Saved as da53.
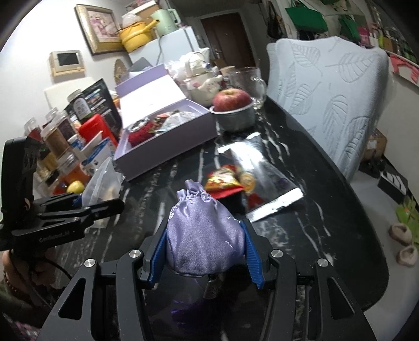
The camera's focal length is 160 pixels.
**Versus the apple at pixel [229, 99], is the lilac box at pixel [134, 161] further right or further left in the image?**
left

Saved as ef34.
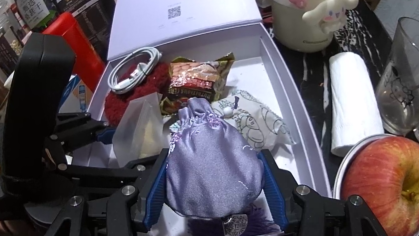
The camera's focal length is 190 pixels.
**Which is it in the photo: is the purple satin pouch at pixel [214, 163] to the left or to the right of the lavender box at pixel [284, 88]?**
left

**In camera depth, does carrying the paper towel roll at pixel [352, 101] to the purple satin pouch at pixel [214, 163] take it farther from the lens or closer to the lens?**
closer

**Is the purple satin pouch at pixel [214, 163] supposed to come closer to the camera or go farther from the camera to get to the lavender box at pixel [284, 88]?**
farther

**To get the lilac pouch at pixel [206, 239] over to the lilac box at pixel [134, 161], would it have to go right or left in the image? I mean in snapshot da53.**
left

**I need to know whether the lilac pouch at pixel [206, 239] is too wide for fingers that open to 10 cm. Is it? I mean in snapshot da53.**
no

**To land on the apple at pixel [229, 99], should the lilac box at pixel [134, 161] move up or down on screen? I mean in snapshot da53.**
up

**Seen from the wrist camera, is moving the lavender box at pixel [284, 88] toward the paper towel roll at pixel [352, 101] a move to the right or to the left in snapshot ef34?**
right

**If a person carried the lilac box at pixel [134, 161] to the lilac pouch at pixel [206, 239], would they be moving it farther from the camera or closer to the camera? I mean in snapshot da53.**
closer

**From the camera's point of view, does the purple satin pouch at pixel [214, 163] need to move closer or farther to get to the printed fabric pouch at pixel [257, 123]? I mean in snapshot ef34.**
farther

